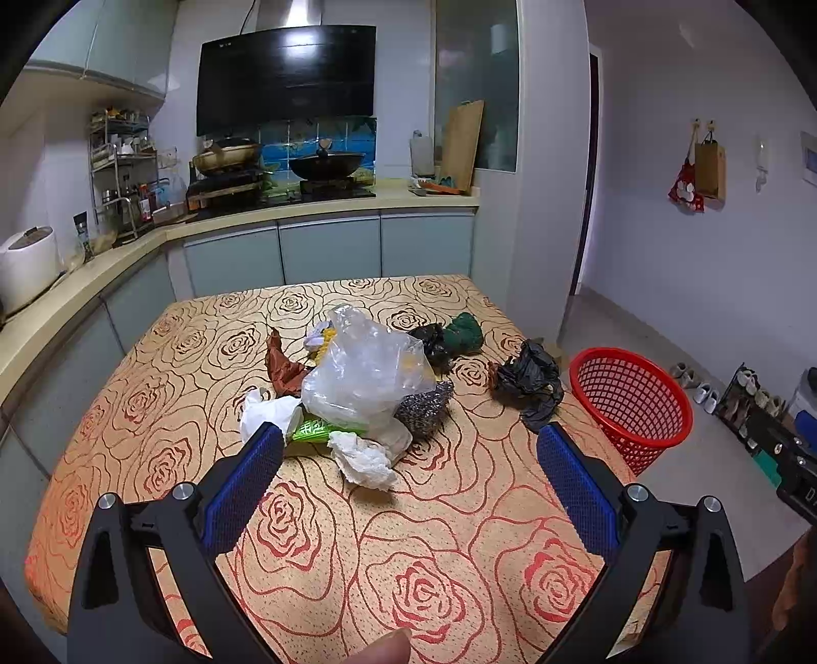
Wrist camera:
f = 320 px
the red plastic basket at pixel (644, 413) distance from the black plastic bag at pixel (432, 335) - 15.4 inches
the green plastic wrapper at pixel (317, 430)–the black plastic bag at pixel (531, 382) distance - 8.3 inches
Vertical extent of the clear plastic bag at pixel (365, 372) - 5.2 inches
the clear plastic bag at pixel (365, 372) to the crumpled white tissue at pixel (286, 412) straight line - 3.3 inches
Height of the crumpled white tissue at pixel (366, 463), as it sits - 2.2 inches
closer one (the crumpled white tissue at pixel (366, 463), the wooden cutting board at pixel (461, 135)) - the crumpled white tissue
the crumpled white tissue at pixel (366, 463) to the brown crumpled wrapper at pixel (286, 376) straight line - 5.2 inches
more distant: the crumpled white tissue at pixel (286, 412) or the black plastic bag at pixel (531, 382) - the black plastic bag
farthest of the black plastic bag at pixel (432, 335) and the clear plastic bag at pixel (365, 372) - the black plastic bag
